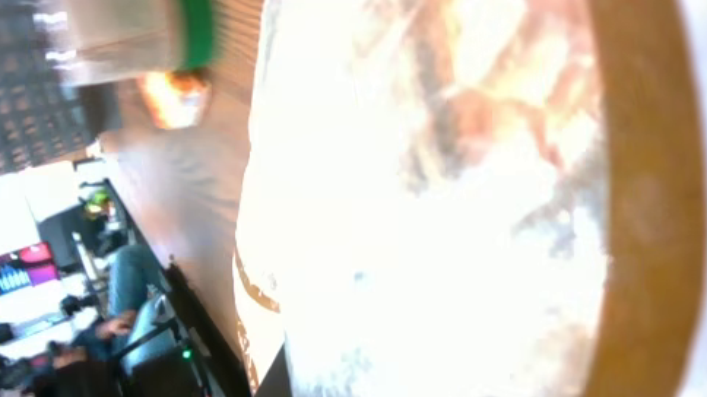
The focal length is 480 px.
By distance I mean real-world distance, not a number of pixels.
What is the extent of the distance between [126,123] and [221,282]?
293mm

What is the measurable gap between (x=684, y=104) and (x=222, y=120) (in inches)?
10.45

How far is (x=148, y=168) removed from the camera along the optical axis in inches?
21.62

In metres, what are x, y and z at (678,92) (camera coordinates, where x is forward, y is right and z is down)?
(0.093, 0.065, -0.021)

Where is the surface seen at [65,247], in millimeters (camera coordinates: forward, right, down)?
(2852, -1751, 296)

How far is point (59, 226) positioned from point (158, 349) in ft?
9.987

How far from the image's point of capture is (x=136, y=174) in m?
0.624

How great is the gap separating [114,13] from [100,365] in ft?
1.101

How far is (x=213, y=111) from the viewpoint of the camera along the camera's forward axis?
1.041 ft

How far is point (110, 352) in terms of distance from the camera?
0.461m

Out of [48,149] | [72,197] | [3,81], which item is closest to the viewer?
[3,81]

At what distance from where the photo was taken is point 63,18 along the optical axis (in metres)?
0.217

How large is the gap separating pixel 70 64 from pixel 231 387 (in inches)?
12.25

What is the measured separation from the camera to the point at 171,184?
476 mm

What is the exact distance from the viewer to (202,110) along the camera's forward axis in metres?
0.330

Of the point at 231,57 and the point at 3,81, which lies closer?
the point at 231,57

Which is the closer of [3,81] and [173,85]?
[173,85]

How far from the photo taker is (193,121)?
33.9cm

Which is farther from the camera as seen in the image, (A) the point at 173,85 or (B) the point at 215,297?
(B) the point at 215,297

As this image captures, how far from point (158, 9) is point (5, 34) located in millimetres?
379

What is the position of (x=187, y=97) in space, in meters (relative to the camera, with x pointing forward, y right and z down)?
(0.304, -0.108, -0.066)

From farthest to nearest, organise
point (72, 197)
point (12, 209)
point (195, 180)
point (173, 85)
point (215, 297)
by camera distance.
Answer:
point (72, 197) > point (12, 209) > point (215, 297) > point (195, 180) > point (173, 85)

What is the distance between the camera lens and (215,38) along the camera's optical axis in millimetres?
278
